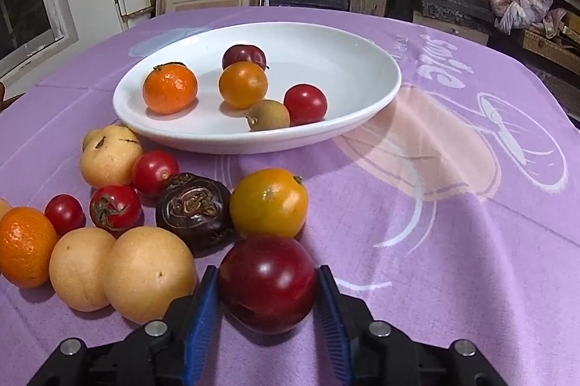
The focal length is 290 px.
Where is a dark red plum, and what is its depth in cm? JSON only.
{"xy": [268, 283], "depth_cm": 9.9}
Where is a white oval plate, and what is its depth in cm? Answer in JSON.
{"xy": [365, 79], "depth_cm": 24.2}
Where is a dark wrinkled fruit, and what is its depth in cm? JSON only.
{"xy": [194, 210], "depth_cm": 14.4}
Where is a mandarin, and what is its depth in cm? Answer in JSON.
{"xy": [169, 89], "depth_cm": 20.8}
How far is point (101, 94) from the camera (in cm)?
31.0
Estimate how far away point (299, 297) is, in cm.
10.0
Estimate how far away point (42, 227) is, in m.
0.127
